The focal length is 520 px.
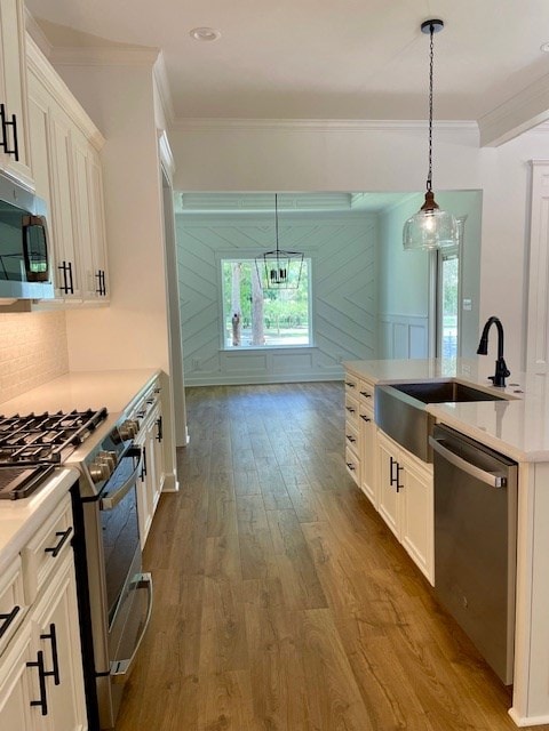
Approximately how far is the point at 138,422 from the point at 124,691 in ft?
4.03

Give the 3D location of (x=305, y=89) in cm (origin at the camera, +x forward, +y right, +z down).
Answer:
(407, 25, -218)

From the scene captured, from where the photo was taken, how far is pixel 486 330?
259 centimetres

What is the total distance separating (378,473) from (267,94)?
10.1 ft

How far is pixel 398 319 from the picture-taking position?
8.12 m

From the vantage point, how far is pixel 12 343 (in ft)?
8.68

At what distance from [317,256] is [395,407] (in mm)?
6460

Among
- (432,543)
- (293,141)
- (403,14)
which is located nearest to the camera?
(432,543)

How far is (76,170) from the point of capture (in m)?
2.86

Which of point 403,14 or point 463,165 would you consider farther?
point 463,165

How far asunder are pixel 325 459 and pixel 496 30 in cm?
337

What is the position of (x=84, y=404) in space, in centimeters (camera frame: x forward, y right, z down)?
(241, -89, 18)

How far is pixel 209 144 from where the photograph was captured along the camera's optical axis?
186 inches

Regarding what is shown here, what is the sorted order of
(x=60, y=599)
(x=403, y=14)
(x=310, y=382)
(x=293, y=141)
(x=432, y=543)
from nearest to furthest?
(x=60, y=599), (x=432, y=543), (x=403, y=14), (x=293, y=141), (x=310, y=382)

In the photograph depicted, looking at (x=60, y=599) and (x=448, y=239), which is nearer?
(x=60, y=599)

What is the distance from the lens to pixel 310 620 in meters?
2.30

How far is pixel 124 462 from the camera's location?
205 cm

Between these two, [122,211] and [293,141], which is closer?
[122,211]

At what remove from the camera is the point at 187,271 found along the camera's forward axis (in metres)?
8.59

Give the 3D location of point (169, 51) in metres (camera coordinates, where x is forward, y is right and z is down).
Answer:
(3.38, -0.69, -2.06)

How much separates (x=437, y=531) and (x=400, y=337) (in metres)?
6.15

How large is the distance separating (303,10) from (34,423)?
2680mm

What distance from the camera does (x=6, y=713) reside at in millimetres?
1038
